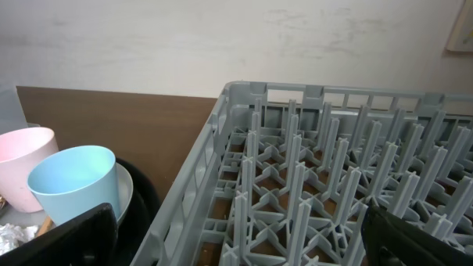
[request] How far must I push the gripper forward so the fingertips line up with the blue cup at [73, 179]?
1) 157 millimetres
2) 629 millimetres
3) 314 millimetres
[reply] 1
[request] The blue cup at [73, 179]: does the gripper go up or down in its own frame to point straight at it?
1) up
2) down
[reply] 2
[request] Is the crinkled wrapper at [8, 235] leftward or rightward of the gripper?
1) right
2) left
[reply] 2
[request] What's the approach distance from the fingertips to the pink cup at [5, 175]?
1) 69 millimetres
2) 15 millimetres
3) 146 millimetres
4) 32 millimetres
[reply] 3
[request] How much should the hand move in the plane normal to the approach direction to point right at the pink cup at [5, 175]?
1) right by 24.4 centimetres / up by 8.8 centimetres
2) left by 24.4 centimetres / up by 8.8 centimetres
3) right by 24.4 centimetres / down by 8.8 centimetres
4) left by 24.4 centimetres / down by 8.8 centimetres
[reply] 4
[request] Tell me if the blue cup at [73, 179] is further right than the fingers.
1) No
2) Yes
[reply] 1
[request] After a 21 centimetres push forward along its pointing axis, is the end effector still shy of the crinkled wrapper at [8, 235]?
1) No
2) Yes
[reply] 1
